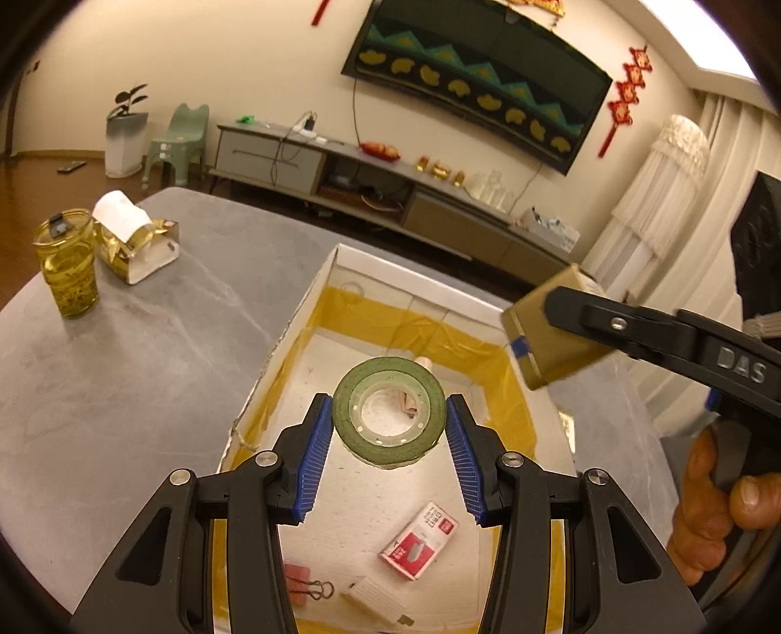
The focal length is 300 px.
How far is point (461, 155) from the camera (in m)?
1.52
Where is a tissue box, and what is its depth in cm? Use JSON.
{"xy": [153, 247], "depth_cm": 29.4}
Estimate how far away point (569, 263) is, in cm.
155.1
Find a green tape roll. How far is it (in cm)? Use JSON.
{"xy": [386, 452], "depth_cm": 10.9}
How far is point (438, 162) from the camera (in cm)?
155.9
